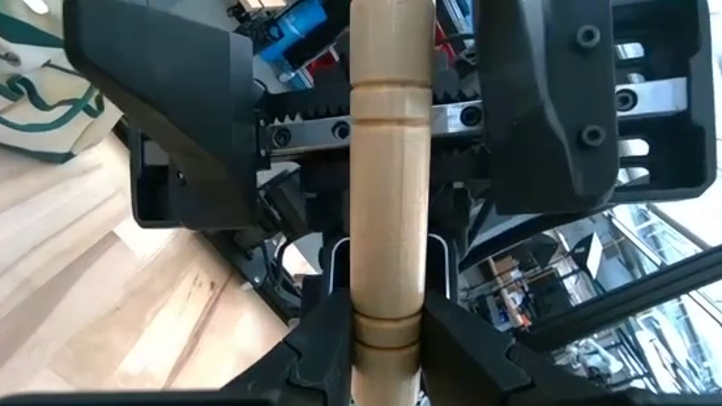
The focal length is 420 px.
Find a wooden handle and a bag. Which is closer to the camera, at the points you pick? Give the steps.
Wooden handle: pixel (392, 24), depth ≈ 8.2 cm
Bag: pixel (9, 93), depth ≈ 30.2 cm
Compare the depths: 8.2 < 30.2
Answer: wooden handle
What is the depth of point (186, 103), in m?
0.097
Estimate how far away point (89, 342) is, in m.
0.360
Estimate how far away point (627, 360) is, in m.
4.293
